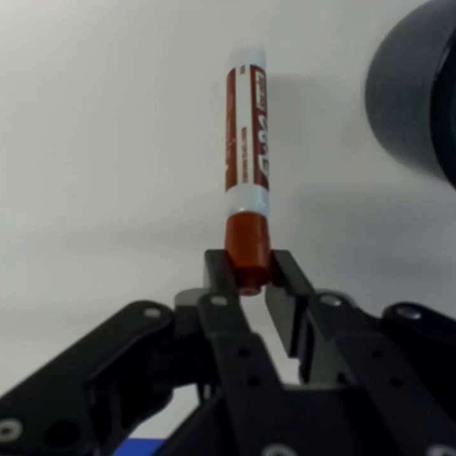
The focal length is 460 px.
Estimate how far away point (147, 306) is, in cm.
12.2
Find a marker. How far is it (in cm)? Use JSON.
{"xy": [247, 94], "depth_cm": 19.3}
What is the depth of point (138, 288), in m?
0.319
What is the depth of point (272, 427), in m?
0.075
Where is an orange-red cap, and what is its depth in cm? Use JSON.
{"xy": [247, 223], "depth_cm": 16.7}
